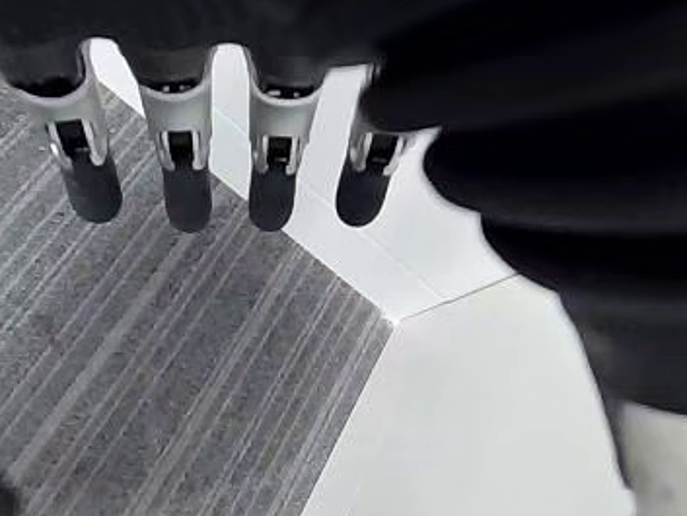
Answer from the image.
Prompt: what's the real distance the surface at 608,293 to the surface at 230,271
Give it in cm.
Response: ~60.1 cm.

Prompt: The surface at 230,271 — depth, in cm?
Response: ~65.8 cm.

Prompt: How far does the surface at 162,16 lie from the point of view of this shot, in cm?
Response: ~7.6 cm.

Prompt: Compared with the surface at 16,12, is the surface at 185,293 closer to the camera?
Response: No.

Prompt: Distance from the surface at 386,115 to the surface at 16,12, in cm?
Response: ~5.1 cm.

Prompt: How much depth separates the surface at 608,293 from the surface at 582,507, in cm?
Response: ~28.2 cm.

